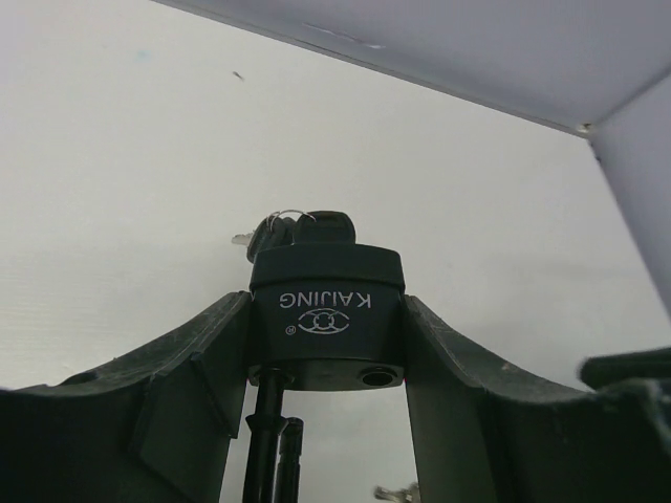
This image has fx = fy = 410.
Q1. If you measured from the camera, would the point at column 342, row 180 or the point at column 33, row 184 be closer?
A1. point at column 33, row 184

Q2. Can you measure the point at column 511, row 209 to the point at column 570, row 203 (cm)? Leave out the unit.
A2. 12.9

Q3. Does the point at column 503, row 19 fall at a range of less than 100 centimeters from the camera?
A3. yes

Q4. Say the depth of the point at column 570, row 203. Give it in cm. Leave out the unit.
A4. 55.9

Q5. Estimate the distance from the camera to the point at column 55, row 304. Give it in cm. Leave out the unit.
A5. 25.1

Q6. how far apart the point at column 503, row 19 and the point at column 246, row 444
Give it in cm. Leave out the unit.
A6. 55.4

Q7. which one is more distant the point at column 511, row 209 or the point at column 246, row 444
A7. point at column 511, row 209

